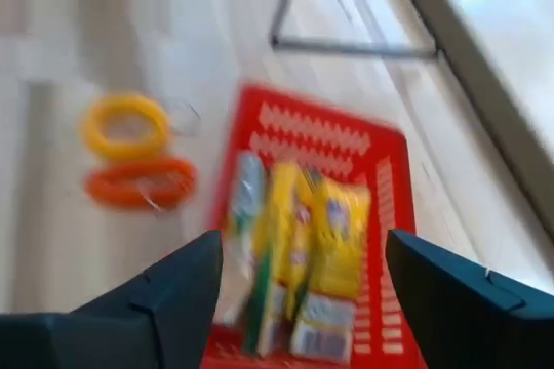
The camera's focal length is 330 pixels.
Q: Imagine wiping the image blank with a sideways stroke beginning at the right border. Does the orange coil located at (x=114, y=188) vanish ahead of the centre point?
A: no
Q: Gust hitting the orange coil on its outward-facing side: would it move left or right in the photo?
A: right
